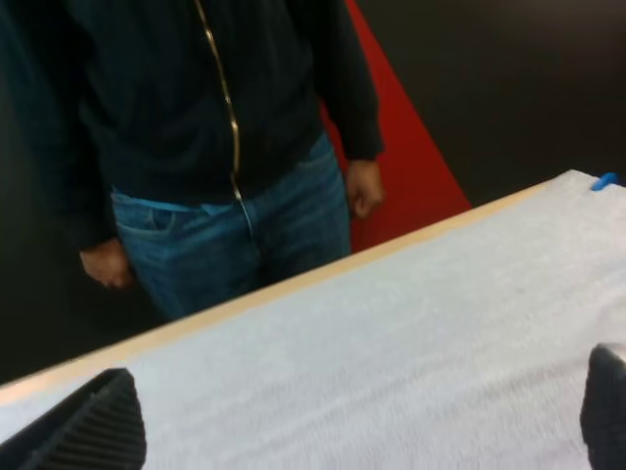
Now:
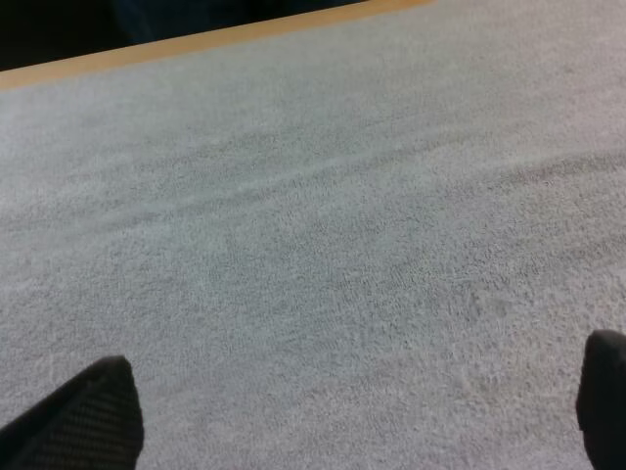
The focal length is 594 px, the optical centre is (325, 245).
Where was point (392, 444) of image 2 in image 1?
out of view
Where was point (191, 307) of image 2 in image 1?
out of view
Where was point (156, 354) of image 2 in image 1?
out of view
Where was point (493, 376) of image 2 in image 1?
out of view
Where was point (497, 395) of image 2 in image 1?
out of view
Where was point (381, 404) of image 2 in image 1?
out of view
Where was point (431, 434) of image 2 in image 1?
out of view
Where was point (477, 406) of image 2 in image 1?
out of view
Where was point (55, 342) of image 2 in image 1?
out of view
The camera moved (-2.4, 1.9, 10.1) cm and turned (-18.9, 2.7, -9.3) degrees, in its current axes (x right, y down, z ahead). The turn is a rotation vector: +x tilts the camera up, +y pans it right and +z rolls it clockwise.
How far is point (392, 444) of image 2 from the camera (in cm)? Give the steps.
In image 1: out of view, so can't triangulate
Depth by eye ~ 27.3 cm
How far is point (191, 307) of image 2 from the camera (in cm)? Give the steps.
In image 1: out of view, so can't triangulate
Depth by eye ~ 33.7 cm
